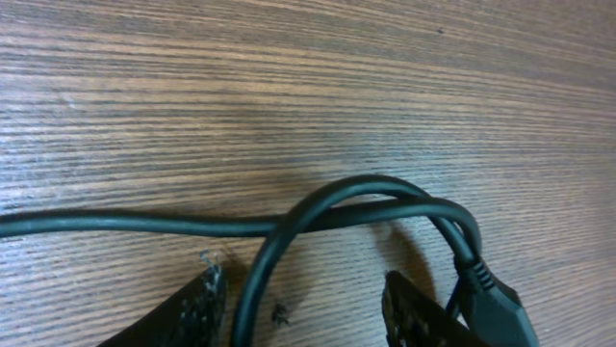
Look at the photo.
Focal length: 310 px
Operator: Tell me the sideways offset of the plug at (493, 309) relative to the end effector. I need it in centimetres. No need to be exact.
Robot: Right 7cm
